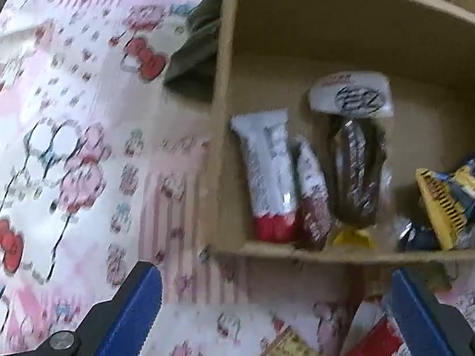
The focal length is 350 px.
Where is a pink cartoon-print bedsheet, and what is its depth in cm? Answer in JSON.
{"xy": [54, 163], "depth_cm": 24.8}
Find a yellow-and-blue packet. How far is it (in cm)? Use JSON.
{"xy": [455, 204], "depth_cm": 26.5}
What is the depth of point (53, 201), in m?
0.232
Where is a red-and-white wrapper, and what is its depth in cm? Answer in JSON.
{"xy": [373, 344], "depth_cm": 20.6}
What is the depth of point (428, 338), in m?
0.081
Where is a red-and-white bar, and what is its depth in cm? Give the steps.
Position in the image: (267, 174)
Edge pixels: (247, 180), (293, 175)
Span in pixels = √((293 − 247)² + (180 − 175)²) = 46 px
True span ≈ 3.4 cm
Distance = focal length × true span ÷ span in pixels = 350 × 3.4 ÷ 46 = 25.9 cm
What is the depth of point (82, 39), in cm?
30.9
